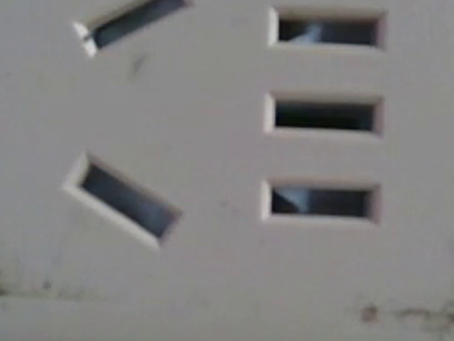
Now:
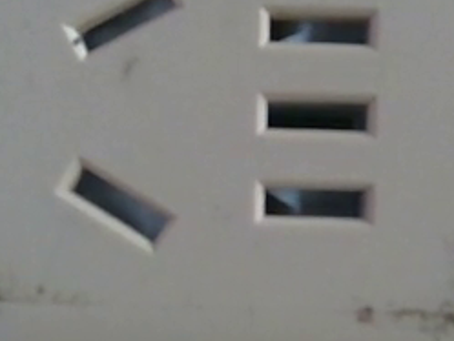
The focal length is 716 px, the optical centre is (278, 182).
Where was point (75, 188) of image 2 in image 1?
moved
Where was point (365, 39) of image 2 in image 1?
moved
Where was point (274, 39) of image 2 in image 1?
moved
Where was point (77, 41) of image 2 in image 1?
moved
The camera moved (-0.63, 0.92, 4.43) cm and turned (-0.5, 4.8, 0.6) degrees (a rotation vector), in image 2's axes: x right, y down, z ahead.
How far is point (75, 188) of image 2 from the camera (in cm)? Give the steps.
Match in image 1: it moved, so can't triangulate
Depth ≈ 5.4 cm
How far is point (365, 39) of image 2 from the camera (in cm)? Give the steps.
Match in image 1: it moved, so can't triangulate
Depth ≈ 5.5 cm
